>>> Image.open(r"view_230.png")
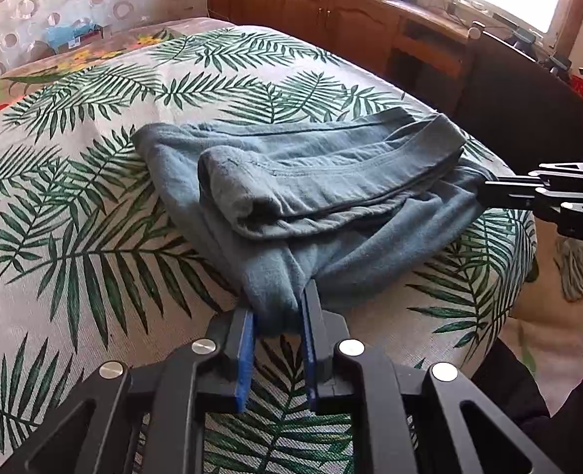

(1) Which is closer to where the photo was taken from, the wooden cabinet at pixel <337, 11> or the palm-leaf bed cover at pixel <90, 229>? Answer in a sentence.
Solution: That would be the palm-leaf bed cover.
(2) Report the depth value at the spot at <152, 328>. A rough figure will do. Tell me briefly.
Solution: Roughly 13 cm from the viewpoint.
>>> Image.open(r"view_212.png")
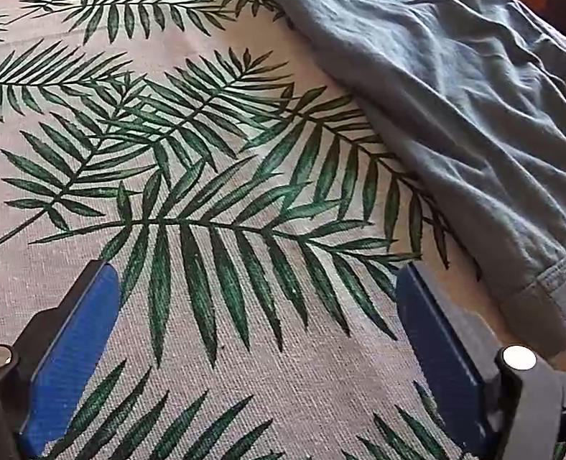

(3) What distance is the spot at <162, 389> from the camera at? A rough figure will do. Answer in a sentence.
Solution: The depth is 13 cm.
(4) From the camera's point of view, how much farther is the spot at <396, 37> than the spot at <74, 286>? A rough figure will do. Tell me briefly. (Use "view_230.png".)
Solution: Close to 89 cm.
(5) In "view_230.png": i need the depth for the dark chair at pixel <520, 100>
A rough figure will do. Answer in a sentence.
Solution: That's 52 cm.
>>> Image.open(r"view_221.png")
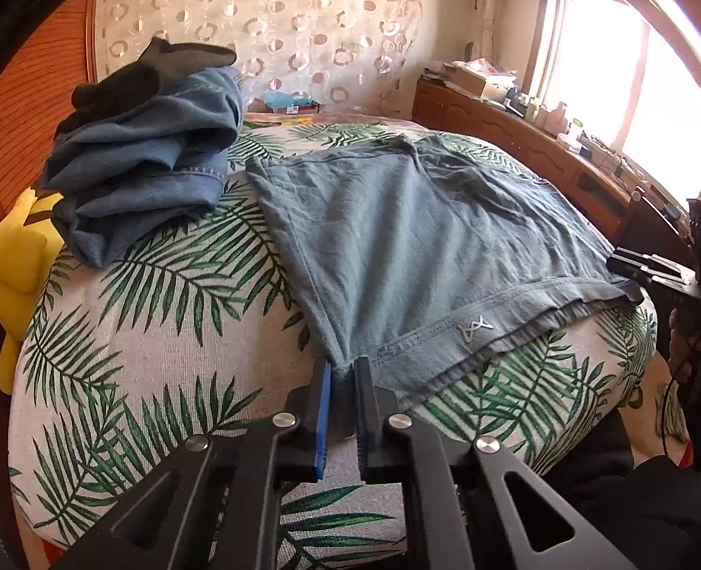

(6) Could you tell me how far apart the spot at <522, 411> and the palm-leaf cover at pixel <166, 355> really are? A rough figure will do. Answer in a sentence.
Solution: My estimate is 19 cm.
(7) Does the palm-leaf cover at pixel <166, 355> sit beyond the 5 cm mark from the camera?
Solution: Yes
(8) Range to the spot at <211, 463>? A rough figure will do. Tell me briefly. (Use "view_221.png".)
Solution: Maybe 6 cm.
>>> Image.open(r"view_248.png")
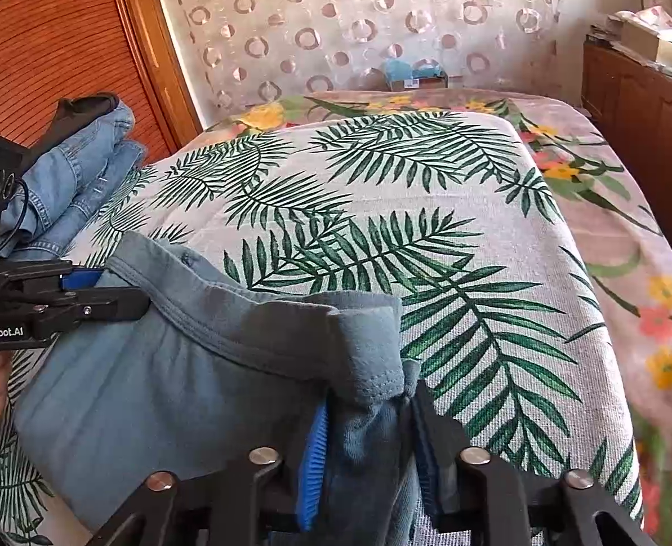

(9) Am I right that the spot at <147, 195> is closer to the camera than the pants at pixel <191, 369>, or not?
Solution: No
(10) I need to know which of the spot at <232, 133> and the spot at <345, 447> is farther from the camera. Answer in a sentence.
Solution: The spot at <232, 133> is further away.
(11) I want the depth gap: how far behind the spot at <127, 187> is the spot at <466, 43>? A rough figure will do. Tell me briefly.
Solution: by 108 cm
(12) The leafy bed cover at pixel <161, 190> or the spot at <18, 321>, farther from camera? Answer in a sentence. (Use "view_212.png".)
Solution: The leafy bed cover at pixel <161, 190> is more distant.
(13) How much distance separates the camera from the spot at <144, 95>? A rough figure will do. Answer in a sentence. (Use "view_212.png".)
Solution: The depth is 21 cm.
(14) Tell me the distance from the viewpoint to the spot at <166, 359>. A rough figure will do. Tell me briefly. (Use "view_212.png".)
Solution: Close to 14 cm.
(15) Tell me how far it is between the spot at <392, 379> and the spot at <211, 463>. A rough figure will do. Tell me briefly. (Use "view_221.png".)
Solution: Roughly 9 cm in a straight line.
